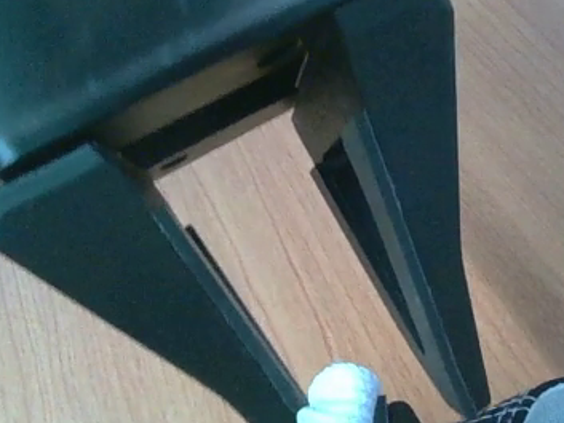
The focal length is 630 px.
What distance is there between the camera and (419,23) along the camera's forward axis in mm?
94

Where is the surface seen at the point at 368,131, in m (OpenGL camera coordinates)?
(0.014, 0.013, -0.100)

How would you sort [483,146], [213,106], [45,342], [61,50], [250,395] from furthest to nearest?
[45,342], [483,146], [213,106], [250,395], [61,50]

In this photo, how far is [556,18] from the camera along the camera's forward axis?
271 mm

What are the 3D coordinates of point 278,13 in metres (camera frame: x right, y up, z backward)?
(0.000, 0.026, -0.084)

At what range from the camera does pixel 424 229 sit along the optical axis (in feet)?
0.342

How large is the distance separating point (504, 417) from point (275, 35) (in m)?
0.100

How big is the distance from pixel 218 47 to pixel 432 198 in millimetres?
43

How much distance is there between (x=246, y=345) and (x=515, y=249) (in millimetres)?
150

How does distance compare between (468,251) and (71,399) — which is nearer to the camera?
(468,251)

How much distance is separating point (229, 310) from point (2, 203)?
3.6 cm

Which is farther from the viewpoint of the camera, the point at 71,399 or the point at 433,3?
the point at 71,399

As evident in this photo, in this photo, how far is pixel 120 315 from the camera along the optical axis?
9.5 cm

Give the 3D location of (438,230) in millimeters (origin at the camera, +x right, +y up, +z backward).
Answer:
(27, -3, -105)

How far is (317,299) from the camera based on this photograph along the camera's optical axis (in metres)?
0.242

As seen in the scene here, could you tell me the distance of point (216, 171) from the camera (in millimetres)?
297

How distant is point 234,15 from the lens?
81 millimetres

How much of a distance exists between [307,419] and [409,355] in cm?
13.9

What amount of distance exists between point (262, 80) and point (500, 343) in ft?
0.424

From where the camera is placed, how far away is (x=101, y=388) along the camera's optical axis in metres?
0.257

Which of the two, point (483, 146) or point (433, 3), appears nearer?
point (433, 3)

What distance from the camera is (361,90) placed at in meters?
0.095

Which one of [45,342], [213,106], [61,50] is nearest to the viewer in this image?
[61,50]
